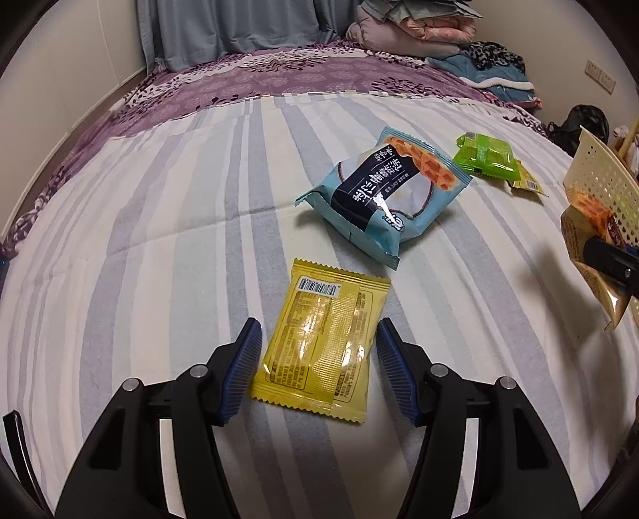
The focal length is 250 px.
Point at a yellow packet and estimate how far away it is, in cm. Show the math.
Pixel: (321, 343)
Edges: (274, 329), (370, 350)
Size in the image = sqrt((370 - 274)^2 + (350 - 329)^2) = 98 px
Physical size: about 4.9 cm
Depth = focal length * physical size / size in the image = 250 * 4.9 / 98 = 12.5 cm
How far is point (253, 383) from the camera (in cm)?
10.6
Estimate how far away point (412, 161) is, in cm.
14.6
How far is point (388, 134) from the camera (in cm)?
16.9
